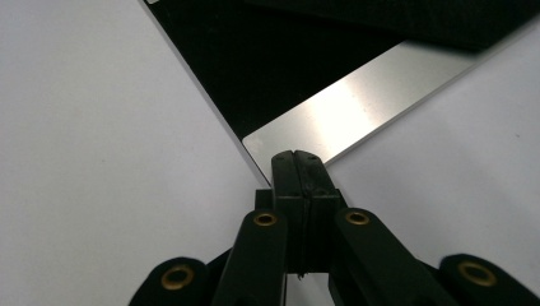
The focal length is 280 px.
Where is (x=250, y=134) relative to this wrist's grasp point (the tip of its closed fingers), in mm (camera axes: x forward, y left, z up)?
(15, 18, 15)

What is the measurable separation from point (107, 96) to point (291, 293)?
0.126m

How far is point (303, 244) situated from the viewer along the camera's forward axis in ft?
0.252

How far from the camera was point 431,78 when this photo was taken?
13.4cm

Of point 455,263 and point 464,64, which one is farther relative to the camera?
point 464,64

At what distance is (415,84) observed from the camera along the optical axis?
0.436 ft

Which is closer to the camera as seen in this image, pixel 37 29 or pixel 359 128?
pixel 359 128

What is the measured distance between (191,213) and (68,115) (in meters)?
0.083

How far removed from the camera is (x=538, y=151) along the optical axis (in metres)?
0.119

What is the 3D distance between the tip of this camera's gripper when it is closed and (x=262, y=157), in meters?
0.017

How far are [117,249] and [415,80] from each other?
154 millimetres

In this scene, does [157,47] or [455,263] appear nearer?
[455,263]

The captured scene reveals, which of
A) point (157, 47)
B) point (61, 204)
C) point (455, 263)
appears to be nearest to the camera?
point (455, 263)

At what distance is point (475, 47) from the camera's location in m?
0.136

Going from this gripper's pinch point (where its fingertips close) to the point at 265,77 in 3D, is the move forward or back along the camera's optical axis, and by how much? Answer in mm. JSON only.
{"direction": "forward", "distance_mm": 25}

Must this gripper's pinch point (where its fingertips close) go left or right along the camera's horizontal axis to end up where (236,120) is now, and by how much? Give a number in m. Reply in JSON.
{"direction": "left", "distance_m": 0.024}

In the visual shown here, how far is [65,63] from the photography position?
0.487 feet

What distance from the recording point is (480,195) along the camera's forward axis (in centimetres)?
11.4

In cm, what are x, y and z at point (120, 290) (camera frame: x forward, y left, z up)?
(10.7, 5.8, -5.4)

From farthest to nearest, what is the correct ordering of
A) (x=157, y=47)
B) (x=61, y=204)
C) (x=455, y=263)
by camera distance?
(x=157, y=47) → (x=61, y=204) → (x=455, y=263)

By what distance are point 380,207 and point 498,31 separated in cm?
11.1

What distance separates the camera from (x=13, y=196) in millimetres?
123

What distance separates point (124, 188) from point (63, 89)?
0.067 m

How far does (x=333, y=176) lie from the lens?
4.69 inches

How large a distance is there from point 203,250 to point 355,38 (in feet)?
0.412

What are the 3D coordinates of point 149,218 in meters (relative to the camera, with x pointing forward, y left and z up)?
(0.117, 0.051, -0.028)

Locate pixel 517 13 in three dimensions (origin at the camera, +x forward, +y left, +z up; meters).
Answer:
(0.142, -0.127, 0.071)
